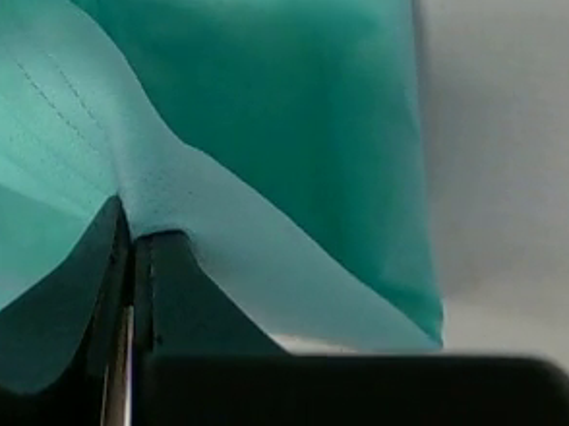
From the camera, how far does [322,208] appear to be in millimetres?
262

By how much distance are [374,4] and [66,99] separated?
0.109 metres

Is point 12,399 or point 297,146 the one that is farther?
point 297,146

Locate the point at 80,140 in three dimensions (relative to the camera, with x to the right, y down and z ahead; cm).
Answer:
(-4.3, -1.5, 15.6)

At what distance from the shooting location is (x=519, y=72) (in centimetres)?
23.4

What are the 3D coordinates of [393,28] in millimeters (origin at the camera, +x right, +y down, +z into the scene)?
(32, -55, 229)

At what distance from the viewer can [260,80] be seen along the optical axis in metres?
0.249

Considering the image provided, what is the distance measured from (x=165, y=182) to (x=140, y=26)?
13.1cm

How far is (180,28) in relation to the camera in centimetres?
24.7

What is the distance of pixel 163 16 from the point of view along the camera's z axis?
24.7cm

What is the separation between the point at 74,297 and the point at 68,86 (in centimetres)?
7.6

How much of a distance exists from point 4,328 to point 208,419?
56 mm

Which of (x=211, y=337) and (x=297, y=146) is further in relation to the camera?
(x=297, y=146)

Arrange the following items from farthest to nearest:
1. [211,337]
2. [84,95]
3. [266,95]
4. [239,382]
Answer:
[266,95], [84,95], [211,337], [239,382]

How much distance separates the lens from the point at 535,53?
0.230 meters

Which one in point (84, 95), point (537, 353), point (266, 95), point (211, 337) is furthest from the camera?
point (537, 353)

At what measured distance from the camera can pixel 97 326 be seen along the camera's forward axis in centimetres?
8.5

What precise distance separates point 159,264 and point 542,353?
20.7 centimetres

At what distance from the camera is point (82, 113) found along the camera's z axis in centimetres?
15.4

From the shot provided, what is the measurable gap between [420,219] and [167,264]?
0.163 meters

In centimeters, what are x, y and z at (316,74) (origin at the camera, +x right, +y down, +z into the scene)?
(1.0, -4.4, 24.4)

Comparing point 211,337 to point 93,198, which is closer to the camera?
point 211,337

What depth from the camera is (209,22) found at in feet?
0.800
